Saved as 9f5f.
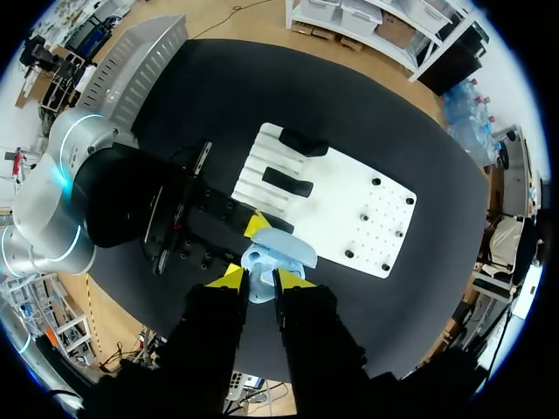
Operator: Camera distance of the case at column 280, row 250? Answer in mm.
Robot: 117 mm
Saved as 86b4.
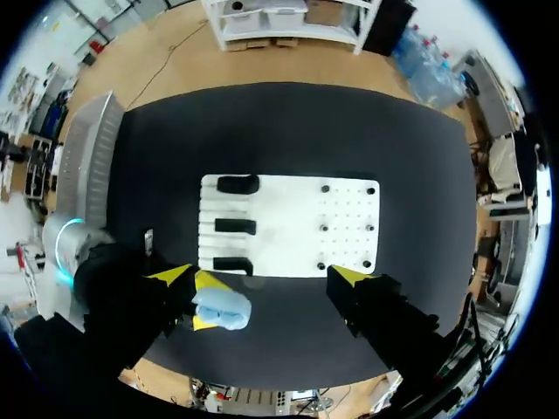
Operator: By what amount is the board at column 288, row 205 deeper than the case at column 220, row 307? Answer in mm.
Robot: 147 mm
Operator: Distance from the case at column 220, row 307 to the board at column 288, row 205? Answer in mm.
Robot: 184 mm
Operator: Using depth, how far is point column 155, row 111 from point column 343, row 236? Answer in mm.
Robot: 458 mm
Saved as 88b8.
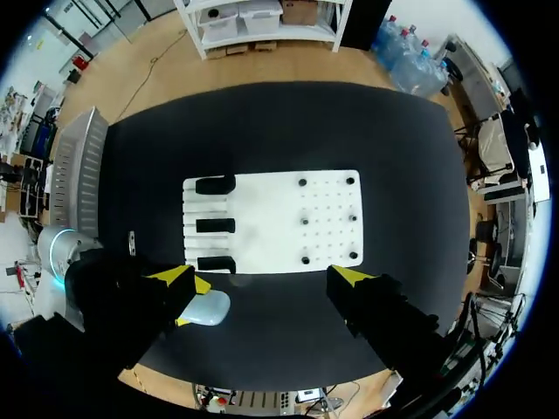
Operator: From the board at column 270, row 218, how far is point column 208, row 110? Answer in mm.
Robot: 237 mm
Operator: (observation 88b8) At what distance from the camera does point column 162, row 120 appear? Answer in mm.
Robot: 316 mm
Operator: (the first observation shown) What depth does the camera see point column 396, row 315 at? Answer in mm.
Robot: 260 mm
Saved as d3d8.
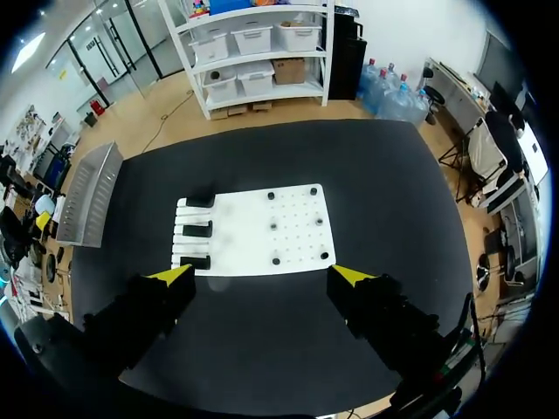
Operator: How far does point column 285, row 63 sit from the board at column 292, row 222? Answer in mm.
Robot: 1587 mm
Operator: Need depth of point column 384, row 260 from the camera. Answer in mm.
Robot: 276 mm
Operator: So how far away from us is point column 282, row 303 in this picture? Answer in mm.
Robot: 270 mm
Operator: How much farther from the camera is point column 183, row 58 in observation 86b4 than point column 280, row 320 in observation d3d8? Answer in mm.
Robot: 934 mm
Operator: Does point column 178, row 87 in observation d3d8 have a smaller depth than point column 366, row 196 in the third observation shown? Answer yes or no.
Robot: no
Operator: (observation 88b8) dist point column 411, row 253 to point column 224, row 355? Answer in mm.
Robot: 421 mm
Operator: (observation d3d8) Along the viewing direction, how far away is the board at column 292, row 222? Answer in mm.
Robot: 321 mm
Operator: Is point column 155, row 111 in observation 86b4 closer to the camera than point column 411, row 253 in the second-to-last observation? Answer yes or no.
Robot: no
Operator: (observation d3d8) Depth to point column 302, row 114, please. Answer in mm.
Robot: 1521 mm
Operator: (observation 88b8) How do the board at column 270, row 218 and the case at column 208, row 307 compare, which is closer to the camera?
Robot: the case
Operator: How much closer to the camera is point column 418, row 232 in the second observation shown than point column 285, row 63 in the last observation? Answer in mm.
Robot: 1009 mm
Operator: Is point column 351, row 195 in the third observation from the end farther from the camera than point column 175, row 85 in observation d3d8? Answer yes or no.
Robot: no
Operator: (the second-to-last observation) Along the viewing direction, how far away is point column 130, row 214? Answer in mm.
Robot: 303 mm
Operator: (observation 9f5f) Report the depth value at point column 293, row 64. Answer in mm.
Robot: 272 mm
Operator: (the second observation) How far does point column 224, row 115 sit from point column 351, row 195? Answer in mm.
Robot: 261 mm
